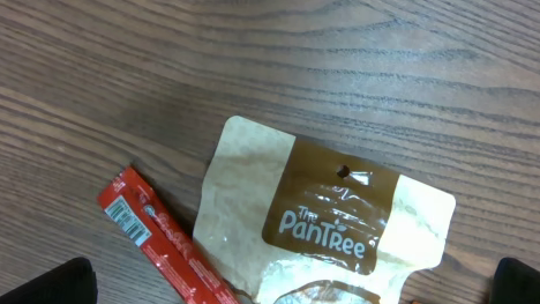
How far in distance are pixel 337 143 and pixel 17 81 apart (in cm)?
20.0

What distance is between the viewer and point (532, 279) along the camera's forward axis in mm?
76

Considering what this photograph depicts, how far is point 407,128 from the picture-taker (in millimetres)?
231

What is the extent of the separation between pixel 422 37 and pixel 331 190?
0.352 feet

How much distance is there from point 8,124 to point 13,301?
0.20 m

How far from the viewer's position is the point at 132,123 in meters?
0.24

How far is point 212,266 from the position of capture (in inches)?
9.16

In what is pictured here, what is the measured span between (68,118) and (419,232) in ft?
0.75

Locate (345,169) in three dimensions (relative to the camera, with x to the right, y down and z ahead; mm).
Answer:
(46, 10, 225)

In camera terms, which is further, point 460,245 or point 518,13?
point 460,245

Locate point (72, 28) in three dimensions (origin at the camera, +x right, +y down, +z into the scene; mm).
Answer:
(-118, -74, 227)

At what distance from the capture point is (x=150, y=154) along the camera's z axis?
0.24m

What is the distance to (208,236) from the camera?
0.761 feet

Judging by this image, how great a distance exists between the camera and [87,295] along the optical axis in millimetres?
96

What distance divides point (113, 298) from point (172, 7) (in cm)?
19.4

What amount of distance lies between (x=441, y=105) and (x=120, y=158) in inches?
8.02

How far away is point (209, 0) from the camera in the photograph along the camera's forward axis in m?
0.22

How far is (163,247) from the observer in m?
0.23

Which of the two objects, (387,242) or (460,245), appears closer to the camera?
(387,242)

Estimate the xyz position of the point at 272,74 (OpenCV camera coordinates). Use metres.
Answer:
(0.002, -0.047, 0.228)
